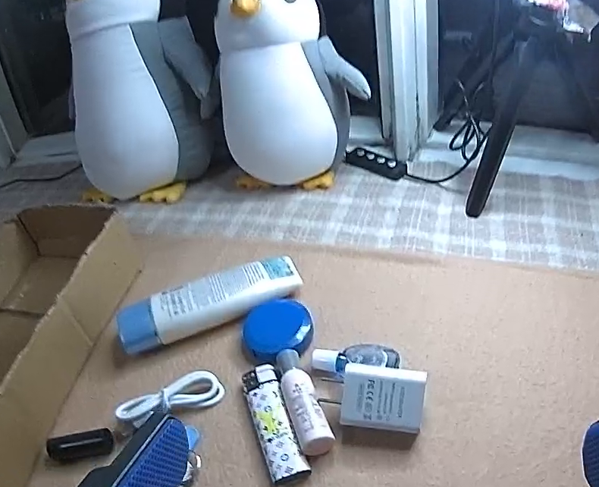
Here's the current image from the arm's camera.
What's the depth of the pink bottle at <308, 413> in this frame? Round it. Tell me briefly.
Roughly 26 centimetres from the viewpoint.
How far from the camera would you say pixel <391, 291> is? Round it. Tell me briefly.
It's 35 centimetres away.
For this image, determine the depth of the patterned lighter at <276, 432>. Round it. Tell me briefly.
26 centimetres, roughly.
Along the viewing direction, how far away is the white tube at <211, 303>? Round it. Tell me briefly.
The camera is 34 centimetres from the white tube at <211, 303>.
